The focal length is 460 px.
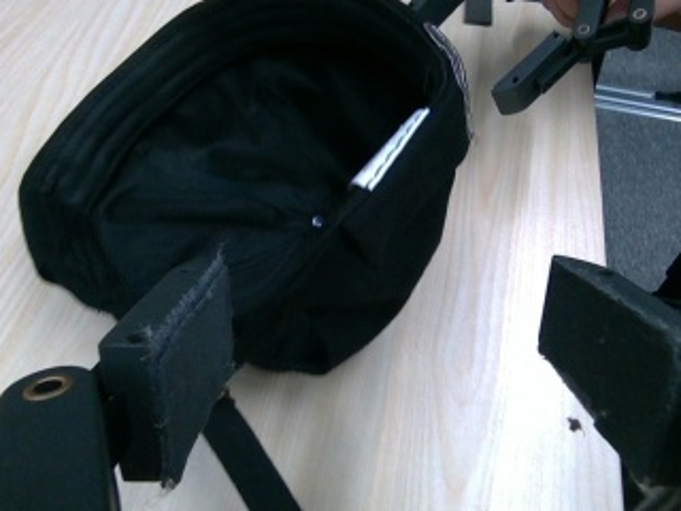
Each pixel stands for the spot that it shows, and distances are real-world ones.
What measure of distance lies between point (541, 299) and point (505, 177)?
79mm

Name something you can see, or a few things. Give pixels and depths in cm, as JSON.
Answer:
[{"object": "white label", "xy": [390, 160], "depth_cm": 14.8}]

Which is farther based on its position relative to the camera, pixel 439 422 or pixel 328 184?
pixel 328 184

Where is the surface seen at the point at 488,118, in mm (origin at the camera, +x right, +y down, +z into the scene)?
(96, -89, 298)

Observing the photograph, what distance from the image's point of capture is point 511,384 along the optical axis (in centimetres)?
21.4

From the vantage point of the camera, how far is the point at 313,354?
0.582 feet

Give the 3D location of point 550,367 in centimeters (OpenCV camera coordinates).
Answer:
(10.0, 5.3, 21.8)

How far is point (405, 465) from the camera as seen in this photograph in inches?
7.77

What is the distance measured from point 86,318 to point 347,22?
0.197 metres

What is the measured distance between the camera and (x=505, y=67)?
32.3 cm

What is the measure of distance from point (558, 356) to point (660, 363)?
2.6cm

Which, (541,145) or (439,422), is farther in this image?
(541,145)

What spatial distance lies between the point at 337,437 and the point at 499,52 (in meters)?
0.286

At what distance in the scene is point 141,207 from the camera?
0.258m

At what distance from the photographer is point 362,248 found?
148 millimetres

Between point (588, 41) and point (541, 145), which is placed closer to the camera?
point (588, 41)

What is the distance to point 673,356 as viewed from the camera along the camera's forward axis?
0.217 feet

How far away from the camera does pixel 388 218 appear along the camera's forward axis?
0.502 feet
